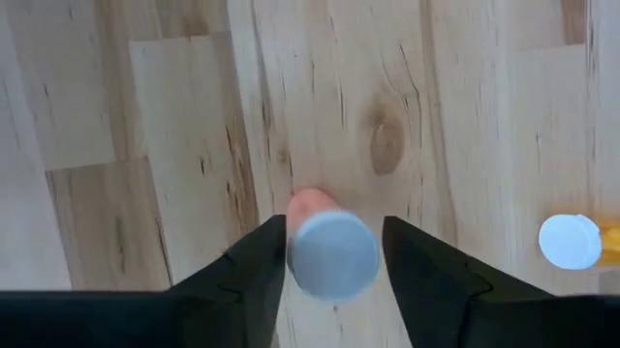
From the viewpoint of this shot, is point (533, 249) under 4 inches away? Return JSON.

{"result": false}

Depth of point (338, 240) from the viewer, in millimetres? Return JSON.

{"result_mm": 91}

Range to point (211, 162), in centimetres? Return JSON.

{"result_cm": 14.3}

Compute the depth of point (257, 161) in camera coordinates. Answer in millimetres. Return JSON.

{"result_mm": 145}

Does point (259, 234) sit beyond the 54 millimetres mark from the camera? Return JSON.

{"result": true}

